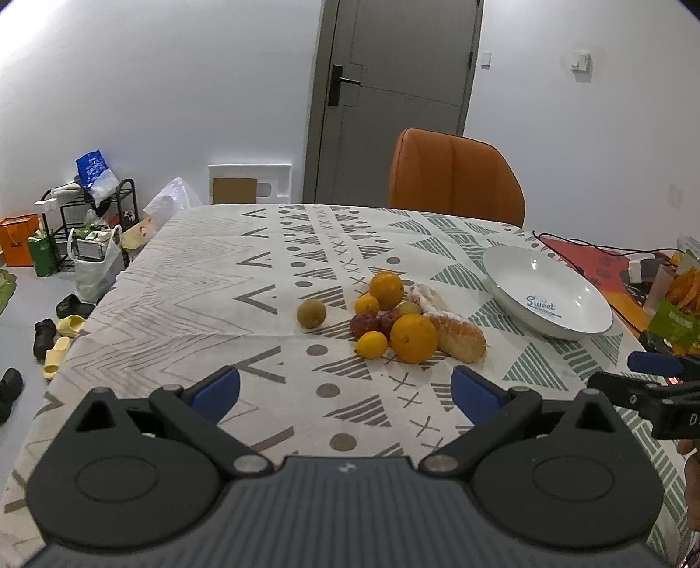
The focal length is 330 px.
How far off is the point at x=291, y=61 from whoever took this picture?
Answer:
134.6 cm
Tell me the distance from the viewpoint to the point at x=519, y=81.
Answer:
113.9 cm
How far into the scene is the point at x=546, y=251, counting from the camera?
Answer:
53.0 cm
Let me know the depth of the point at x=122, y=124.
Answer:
130.7 cm
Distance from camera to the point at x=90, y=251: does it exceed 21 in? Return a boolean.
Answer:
true
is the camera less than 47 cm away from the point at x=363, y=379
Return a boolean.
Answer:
true
